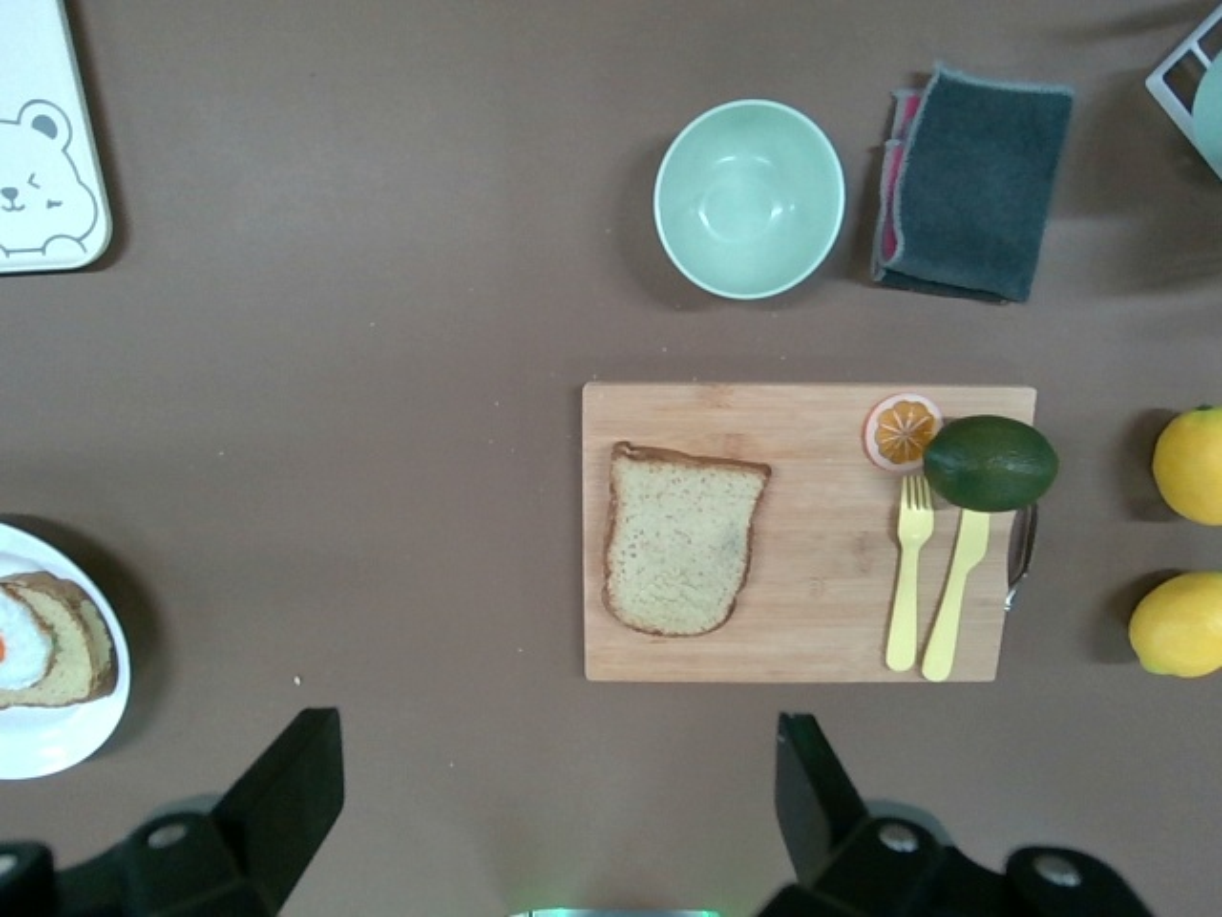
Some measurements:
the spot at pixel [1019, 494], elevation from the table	0.07 m
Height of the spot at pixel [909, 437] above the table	0.02 m
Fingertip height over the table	0.40 m
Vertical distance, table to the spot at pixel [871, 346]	0.00 m
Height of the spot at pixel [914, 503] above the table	0.02 m
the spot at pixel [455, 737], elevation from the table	0.00 m
